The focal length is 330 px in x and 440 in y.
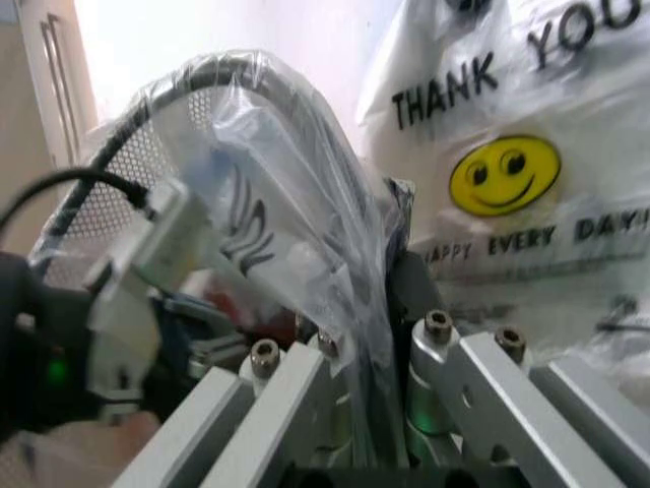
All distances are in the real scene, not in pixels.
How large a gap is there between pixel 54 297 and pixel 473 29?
394mm

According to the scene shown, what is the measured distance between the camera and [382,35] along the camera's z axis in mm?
425

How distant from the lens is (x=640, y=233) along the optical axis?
0.291 m

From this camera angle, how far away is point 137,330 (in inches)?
6.90

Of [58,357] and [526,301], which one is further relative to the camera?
[526,301]

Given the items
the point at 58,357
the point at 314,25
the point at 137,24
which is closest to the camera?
the point at 58,357

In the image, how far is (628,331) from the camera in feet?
0.999

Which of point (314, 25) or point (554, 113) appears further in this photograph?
point (314, 25)

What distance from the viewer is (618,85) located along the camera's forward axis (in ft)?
0.916

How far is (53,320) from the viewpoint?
0.152 m

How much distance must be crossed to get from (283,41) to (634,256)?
0.458 meters

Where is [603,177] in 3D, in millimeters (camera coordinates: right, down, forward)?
(257, -47, 297)

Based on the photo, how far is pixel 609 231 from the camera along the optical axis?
0.994ft

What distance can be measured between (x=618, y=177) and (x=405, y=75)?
0.682 feet

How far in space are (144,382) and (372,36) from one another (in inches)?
15.67

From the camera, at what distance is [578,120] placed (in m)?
0.299

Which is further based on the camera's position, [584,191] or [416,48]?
[416,48]

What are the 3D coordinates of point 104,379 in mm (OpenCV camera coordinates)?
(-112, 52, 168)

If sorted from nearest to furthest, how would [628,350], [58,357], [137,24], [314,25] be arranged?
1. [58,357]
2. [628,350]
3. [314,25]
4. [137,24]

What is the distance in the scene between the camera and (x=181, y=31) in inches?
23.00

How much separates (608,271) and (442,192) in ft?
0.544

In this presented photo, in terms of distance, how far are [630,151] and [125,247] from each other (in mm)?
391

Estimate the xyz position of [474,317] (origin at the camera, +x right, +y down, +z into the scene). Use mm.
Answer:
(183, 64, 393)
